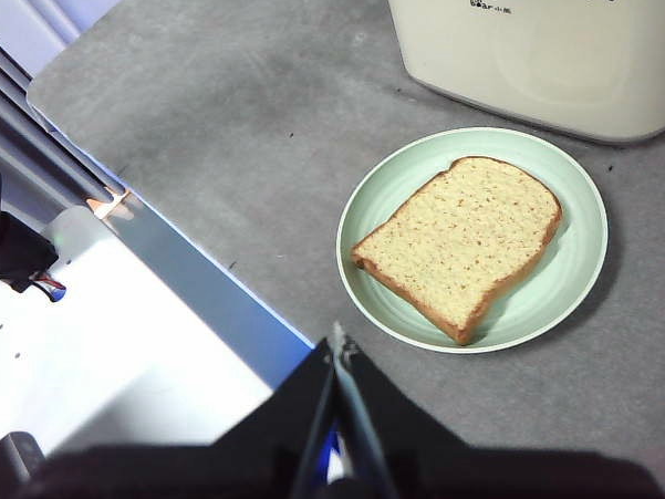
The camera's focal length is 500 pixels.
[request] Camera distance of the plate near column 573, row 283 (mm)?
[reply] Approx. 343 millimetres.
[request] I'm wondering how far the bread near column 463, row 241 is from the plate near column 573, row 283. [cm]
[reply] Approx. 8.0 centimetres.
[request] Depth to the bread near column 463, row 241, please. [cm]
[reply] Approx. 37.2 centimetres.
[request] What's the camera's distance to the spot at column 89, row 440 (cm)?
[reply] Approx. 41.2 centimetres.
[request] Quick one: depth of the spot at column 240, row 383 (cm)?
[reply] Approx. 39.7 centimetres.
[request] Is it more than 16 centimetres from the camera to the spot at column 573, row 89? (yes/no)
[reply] Yes.
